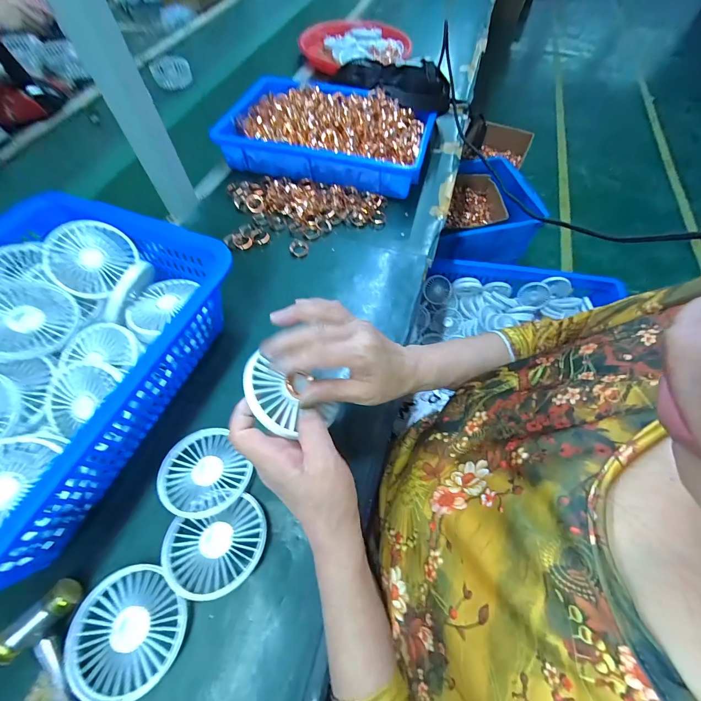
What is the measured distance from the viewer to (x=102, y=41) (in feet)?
1.12

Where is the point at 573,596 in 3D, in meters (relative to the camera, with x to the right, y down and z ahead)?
(0.097, 0.107, 0.138)

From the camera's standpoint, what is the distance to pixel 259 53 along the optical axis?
1.24m

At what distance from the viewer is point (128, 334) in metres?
0.34

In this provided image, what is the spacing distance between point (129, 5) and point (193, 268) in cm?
115.3

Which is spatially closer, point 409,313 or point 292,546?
point 292,546

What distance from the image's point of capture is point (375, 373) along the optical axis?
0.27 metres

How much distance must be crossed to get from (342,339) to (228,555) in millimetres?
224

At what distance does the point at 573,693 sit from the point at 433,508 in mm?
105

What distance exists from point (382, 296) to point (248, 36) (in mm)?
1361

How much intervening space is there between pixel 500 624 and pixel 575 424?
0.12 meters

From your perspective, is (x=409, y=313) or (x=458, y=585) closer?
(x=458, y=585)

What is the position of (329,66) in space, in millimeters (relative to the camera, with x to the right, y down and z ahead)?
(-48, -662, 741)

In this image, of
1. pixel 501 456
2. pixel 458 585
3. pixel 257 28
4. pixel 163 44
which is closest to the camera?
pixel 458 585

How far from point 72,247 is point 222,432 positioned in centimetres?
26.5

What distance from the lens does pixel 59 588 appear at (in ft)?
0.90

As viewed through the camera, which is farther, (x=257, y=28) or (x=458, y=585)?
(x=257, y=28)

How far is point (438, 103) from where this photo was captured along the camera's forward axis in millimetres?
605

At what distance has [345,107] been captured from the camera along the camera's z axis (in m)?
0.58

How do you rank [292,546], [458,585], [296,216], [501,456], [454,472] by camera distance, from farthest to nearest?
[296,216] → [292,546] → [454,472] → [501,456] → [458,585]

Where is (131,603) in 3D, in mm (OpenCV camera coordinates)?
(-191, 220, 277)

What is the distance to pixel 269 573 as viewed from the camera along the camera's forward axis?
0.29m

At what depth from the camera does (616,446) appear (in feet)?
0.56
